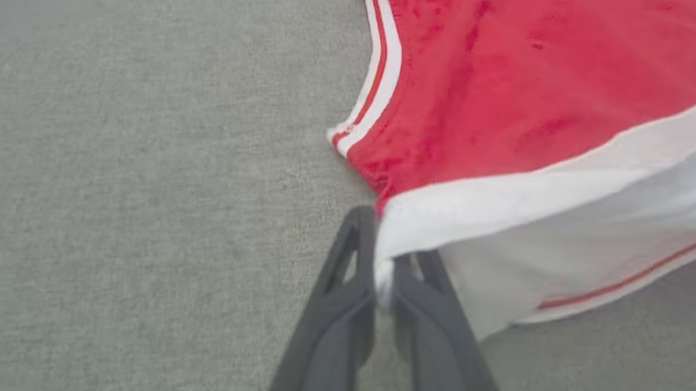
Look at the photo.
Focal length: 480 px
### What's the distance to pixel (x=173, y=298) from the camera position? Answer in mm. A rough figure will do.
187 millimeters

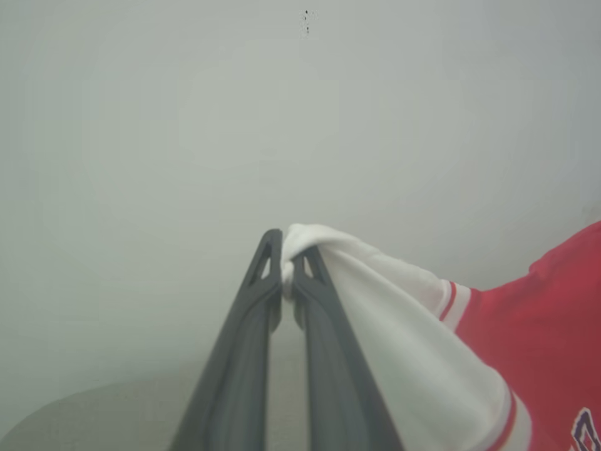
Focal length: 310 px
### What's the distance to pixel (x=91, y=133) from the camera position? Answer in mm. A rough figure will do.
504 millimeters

